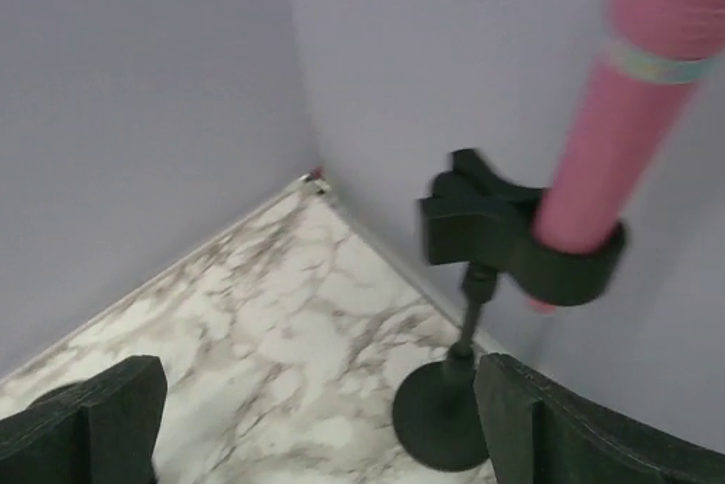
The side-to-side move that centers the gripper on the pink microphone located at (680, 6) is 9.6 centimetres right.
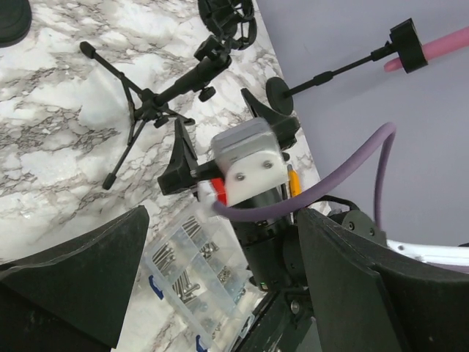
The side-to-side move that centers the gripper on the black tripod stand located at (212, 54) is 1.7 centimetres left.
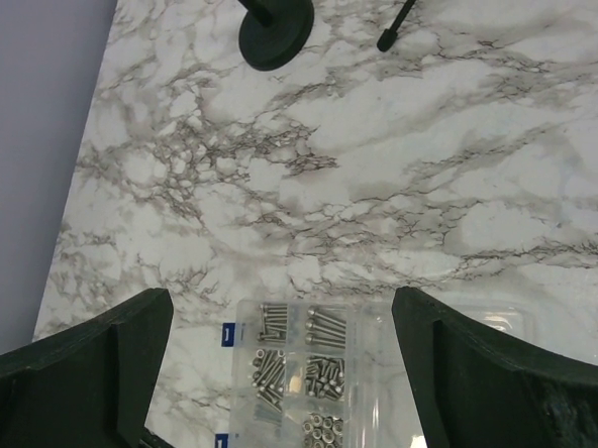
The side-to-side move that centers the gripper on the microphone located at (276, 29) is 1.7 centimetres left.
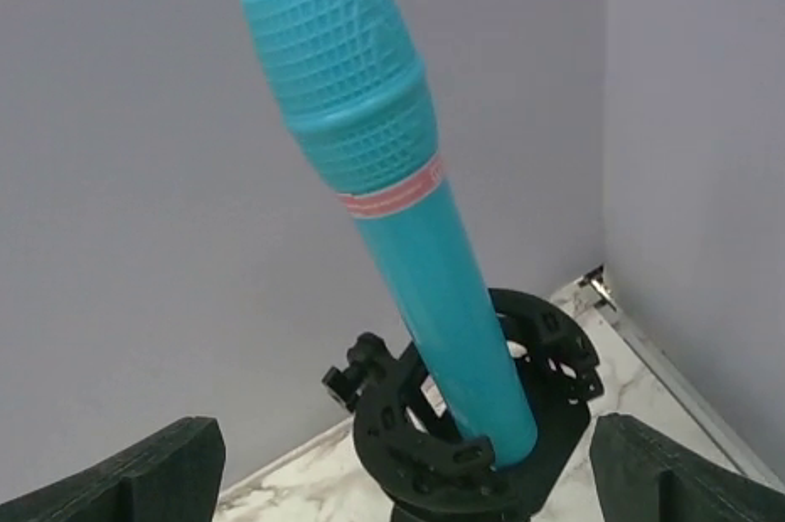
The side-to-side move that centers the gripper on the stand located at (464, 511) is 1.8 centimetres right.
